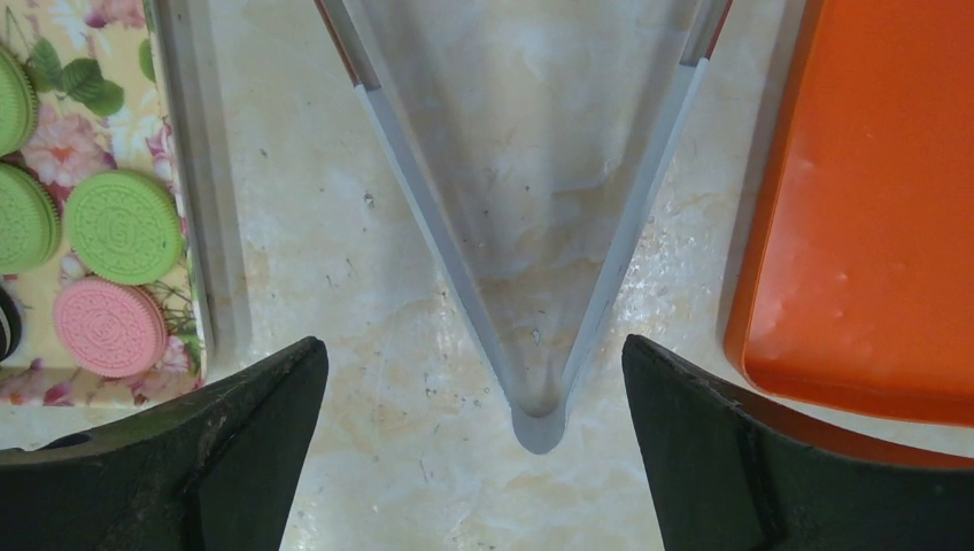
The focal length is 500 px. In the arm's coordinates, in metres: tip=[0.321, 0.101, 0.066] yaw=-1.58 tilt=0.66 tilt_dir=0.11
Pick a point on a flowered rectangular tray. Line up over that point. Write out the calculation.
Flowered rectangular tray: at (83, 43)
Going straight down, the gripper lands at: (488, 303)
Gap right in the picture ≈ -0.148 m
Gap up in the picture ≈ 0.097 m
Picture right, in the arm's axes = (cos(yaw), sin(yaw)) = (cos(-1.58), sin(-1.58)) = (-0.009, -1.000)
Picture up, in the arm's axes = (-sin(yaw), cos(yaw)) = (1.000, -0.009)
Move = gap right · picture right + gap up · picture up = -0.148 · (-0.009, -1.000) + 0.097 · (1.000, -0.009) = (0.098, 0.147) m
New position = tip + move = (0.321, 0.101) + (0.098, 0.147) = (0.419, 0.248) m
Distance to move = √(0.098² + 0.147²) = 0.177 m
Lined up already (within 0.02 m)? 0.177 ≥ 0.02, so no
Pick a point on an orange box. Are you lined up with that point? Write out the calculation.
Orange box: at (850, 338)
Going straight down, the gripper lands at: (488, 303)
Gap right in the picture ≈ 0.141 m
Gap up in the picture ≈ -0.011 m
Picture right, in the arm's axes = (cos(yaw), sin(yaw)) = (cos(-1.58), sin(-1.58)) = (-0.009, -1.000)
Picture up, in the arm's axes = (-sin(yaw), cos(yaw)) = (1.000, -0.009)
Move = gap right · picture right + gap up · picture up = 0.141 · (-0.009, -1.000) + (-0.011) · (1.000, -0.009) = (-0.012, -0.141) m
New position = tip + move = (0.321, 0.101) + (-0.012, -0.141) = (0.309, -0.040) m
Distance to move = √((-0.012)² + (-0.141)²) = 0.142 m
Lined up (within 0.02 m)? 0.142 ≥ 0.02, so no
